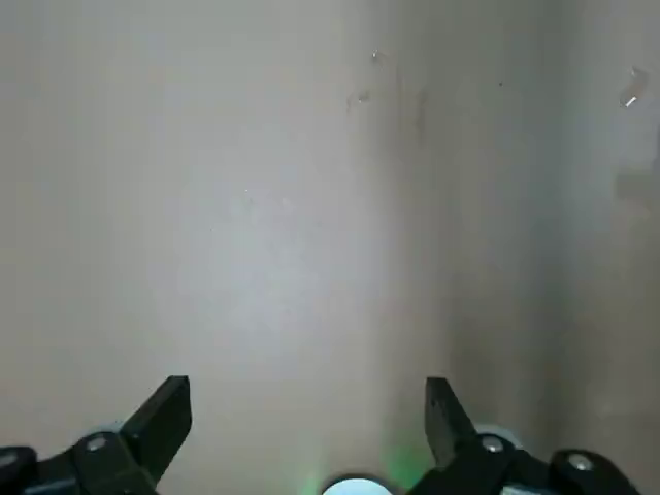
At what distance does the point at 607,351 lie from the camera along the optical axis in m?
0.657

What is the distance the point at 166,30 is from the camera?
1.772 feet

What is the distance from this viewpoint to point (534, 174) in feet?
1.928

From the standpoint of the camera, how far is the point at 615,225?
0.606 metres

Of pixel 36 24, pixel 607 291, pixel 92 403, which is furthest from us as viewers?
pixel 92 403

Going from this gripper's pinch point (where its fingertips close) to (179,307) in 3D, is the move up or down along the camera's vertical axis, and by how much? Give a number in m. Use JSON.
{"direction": "down", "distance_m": 0.037}

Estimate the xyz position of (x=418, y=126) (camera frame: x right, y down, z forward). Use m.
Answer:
(0.124, -0.182, 0.571)

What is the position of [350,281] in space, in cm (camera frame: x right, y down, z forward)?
(2.9, 4.3, 62.8)

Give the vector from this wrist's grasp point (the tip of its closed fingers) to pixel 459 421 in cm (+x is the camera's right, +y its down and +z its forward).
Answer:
(4.3, -0.5, -4.7)

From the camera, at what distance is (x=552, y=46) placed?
54.5 cm

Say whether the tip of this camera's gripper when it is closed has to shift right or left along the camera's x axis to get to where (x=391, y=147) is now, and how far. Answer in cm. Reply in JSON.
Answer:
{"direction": "right", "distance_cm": 9.4}

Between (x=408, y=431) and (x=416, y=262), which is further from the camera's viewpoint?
(x=408, y=431)

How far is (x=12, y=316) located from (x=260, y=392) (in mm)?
419

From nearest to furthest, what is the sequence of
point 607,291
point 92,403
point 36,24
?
point 36,24
point 607,291
point 92,403

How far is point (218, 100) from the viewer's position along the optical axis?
0.563 m

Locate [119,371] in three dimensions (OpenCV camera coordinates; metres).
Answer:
(-0.357, 0.199, 0.667)

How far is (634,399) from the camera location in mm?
679

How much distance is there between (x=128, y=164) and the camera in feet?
1.917

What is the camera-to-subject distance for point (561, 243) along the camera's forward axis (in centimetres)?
61.4

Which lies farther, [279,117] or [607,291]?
[607,291]

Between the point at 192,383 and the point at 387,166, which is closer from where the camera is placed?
the point at 387,166

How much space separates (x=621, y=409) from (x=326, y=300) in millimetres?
545

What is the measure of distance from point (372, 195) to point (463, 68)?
0.214 metres

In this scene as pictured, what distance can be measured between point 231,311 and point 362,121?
14.01 inches

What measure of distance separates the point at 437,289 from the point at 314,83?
14.15 inches

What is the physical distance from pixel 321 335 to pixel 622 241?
0.492 meters

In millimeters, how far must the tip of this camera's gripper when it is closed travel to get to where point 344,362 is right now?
523
